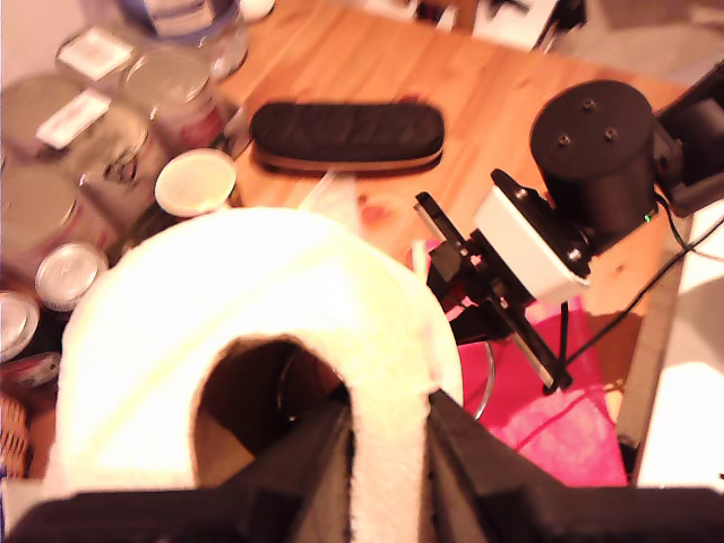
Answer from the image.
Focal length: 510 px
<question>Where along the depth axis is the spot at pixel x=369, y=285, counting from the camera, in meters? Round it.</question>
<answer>0.10 meters</answer>
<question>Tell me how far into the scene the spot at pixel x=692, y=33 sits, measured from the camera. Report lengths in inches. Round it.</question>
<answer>68 inches</answer>
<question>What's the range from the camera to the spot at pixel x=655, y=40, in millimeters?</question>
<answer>1714 millimeters</answer>
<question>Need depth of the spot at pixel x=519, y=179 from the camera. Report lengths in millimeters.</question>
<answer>613 millimeters</answer>
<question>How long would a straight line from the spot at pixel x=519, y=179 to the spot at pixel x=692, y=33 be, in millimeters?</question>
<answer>1592 millimeters</answer>
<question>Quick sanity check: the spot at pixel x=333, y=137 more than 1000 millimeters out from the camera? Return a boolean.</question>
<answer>false</answer>
